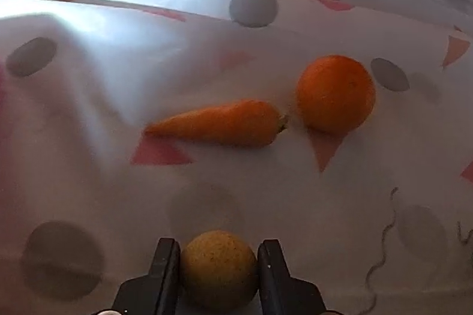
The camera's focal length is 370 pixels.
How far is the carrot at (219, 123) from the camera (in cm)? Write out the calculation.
True size ≈ 5.8 cm
Edge pixels: (153, 123), (284, 123)
Apparent size = 284 - 153 = 131 px
Distance = focal length × true size / apparent size = 370 × 5.8 / 131 = 16.4 cm
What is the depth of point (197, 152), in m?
0.159
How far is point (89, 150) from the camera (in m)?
0.149
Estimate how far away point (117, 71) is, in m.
0.180
